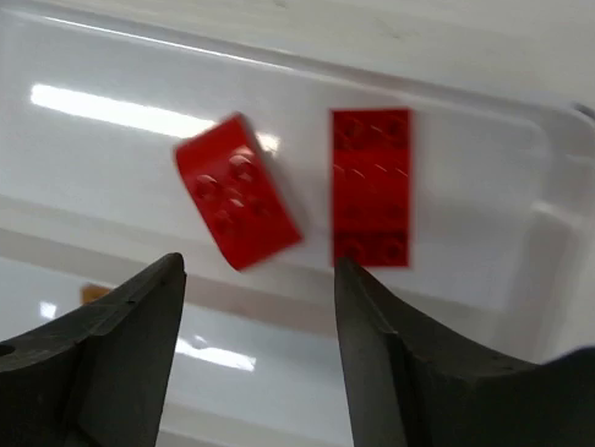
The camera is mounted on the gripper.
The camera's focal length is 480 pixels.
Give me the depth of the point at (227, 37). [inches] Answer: 7.6 in.
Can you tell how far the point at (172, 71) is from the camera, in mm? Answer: 200 mm.
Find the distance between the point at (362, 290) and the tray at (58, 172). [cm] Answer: 16.1 cm.
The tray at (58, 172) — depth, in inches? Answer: 8.2 in.
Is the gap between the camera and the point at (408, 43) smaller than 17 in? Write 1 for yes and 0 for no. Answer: 1
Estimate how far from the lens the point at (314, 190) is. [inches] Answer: 8.2 in.
